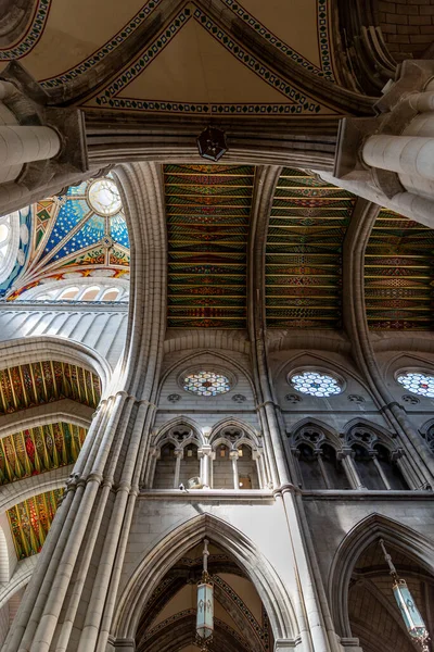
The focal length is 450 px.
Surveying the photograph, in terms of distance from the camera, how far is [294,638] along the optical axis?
5781 mm

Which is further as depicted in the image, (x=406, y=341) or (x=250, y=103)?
(x=406, y=341)

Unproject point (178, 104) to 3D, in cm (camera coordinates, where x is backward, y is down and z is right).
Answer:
(-743, -362, -63)

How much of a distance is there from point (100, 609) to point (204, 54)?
8.36m

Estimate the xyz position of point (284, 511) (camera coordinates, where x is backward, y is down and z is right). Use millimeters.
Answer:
(-7480, 3056, 1120)

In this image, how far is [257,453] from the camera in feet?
30.0

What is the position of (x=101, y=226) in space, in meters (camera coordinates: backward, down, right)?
(-19.02, -4.17, -4.85)

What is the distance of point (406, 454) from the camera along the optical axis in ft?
29.7

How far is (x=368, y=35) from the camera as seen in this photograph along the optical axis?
7.56 meters

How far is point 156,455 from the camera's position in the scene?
30.2 feet

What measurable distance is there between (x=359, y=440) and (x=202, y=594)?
479 centimetres

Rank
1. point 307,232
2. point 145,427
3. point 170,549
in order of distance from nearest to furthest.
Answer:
point 170,549 → point 145,427 → point 307,232

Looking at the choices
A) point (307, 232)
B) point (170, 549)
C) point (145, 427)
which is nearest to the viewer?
point (170, 549)

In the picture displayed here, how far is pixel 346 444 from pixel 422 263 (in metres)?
6.29

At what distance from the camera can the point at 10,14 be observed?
6.71 m

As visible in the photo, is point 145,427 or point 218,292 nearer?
point 145,427

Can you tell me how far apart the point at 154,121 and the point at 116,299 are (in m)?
10.4

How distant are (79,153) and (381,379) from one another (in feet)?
28.9

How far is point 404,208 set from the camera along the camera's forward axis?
5.46 metres

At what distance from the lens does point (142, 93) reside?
7.27 m

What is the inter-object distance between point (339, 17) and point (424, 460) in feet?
26.4

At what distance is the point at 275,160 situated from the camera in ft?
24.0
